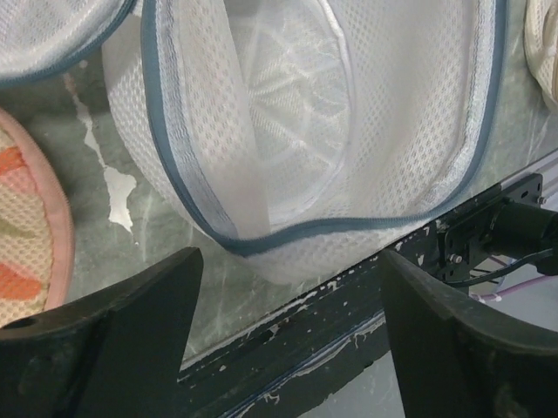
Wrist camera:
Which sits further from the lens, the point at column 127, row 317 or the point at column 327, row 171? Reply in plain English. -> I think the point at column 327, row 171.
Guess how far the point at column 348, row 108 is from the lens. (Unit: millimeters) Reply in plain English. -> Roughly 286 mm from the viewpoint.
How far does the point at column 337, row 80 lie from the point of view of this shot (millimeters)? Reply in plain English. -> About 275 mm from the camera.
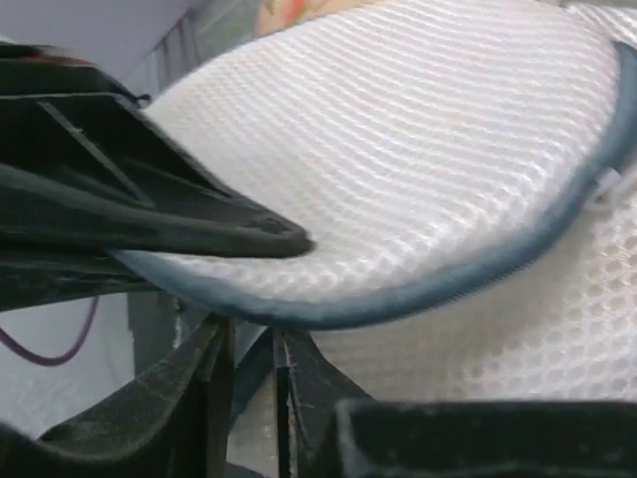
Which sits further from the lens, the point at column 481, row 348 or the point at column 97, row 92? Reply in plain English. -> I think the point at column 97, row 92.
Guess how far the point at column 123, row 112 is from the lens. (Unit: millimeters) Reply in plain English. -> Roughly 163 mm from the viewpoint.
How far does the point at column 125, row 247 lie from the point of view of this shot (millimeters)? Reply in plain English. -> About 127 mm from the camera.
